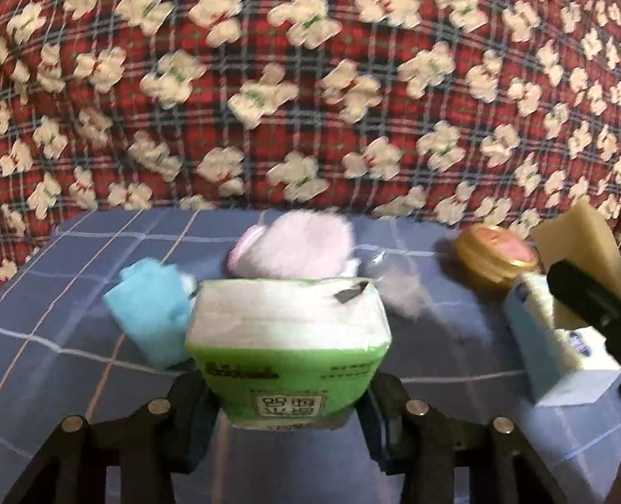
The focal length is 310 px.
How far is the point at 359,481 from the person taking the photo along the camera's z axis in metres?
0.134

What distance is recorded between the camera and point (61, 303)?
0.213 metres

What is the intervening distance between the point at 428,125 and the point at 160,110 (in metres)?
0.344

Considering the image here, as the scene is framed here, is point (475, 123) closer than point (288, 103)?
No

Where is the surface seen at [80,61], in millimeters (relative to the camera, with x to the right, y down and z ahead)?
(-285, -254, 248)

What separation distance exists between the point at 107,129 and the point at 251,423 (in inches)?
16.11

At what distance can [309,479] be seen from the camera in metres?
0.134

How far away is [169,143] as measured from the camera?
1.135 feet

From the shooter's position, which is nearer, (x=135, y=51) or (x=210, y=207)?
(x=135, y=51)

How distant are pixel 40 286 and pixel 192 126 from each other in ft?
0.850

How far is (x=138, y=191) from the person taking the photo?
0.399 meters

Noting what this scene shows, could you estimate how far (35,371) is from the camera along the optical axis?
14.7 centimetres

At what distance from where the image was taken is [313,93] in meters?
0.328

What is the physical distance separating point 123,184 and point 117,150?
0.059 metres

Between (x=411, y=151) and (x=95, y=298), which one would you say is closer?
(x=95, y=298)

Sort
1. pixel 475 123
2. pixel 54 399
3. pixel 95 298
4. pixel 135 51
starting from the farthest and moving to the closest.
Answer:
pixel 475 123
pixel 135 51
pixel 95 298
pixel 54 399

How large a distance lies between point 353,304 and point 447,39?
0.395m

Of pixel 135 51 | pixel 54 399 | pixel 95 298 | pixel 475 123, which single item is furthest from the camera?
pixel 475 123

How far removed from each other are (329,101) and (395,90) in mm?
86

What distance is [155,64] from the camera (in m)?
0.278

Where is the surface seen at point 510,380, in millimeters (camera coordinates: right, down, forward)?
(175, 106, 204)

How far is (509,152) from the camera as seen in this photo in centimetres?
39.5

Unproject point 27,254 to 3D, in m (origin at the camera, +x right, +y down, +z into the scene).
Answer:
(-0.549, -0.005, 0.404)
